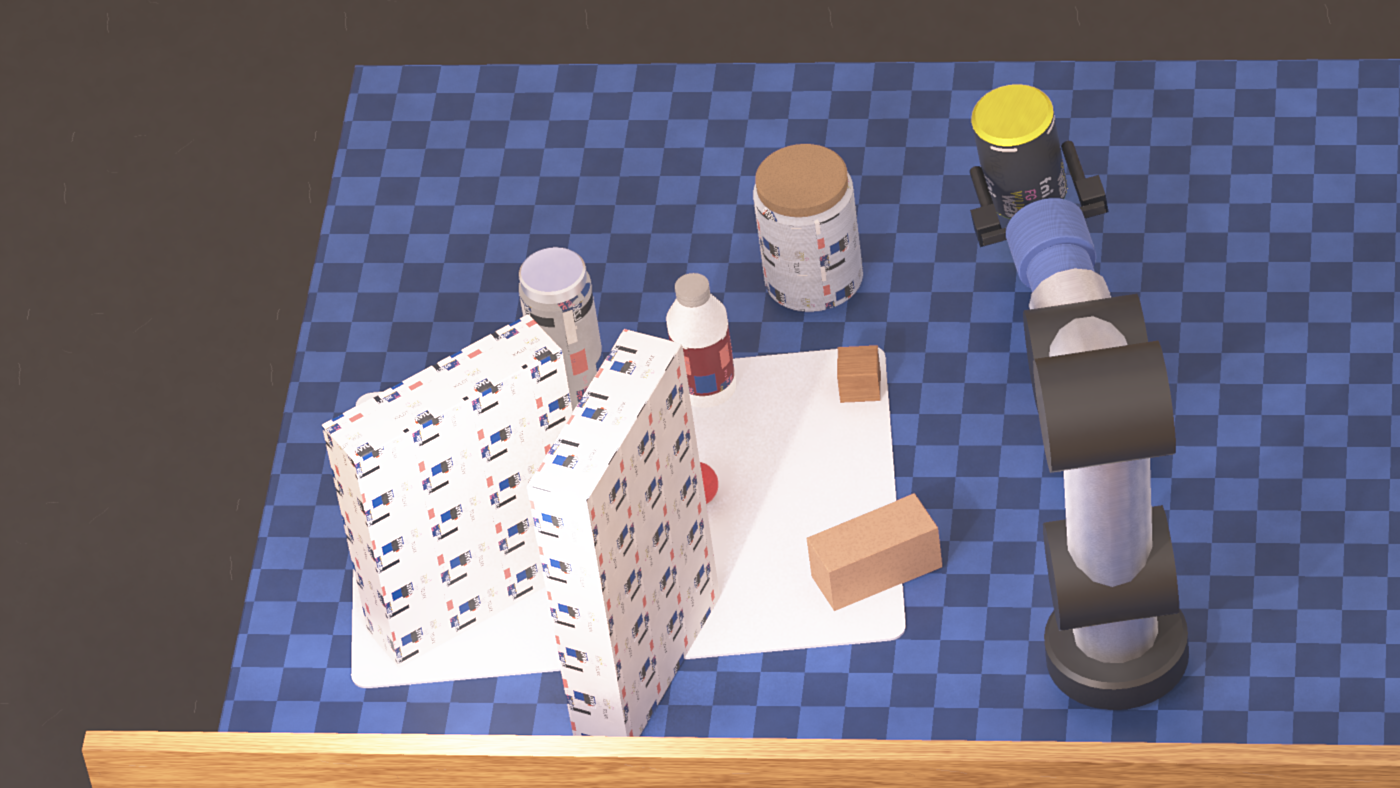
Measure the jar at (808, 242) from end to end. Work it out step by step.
Physical size ≈ 15.3 cm
Opposite edges: (797, 145), (817, 310)
Size in the image = sqrt((817 - 797)^2 + (310 - 145)^2) = 166 px
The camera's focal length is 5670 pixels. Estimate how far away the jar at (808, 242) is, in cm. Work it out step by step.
Depth = focal length * physical size / size in the image = 5670 * 15.3 / 166 = 522.6 cm
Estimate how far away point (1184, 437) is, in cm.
498.3
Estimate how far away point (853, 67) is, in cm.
535.5
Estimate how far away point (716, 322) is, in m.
5.002
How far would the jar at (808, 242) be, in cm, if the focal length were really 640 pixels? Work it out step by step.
Depth = focal length * physical size / size in the image = 640 * 15.3 / 166 = 59.0 cm
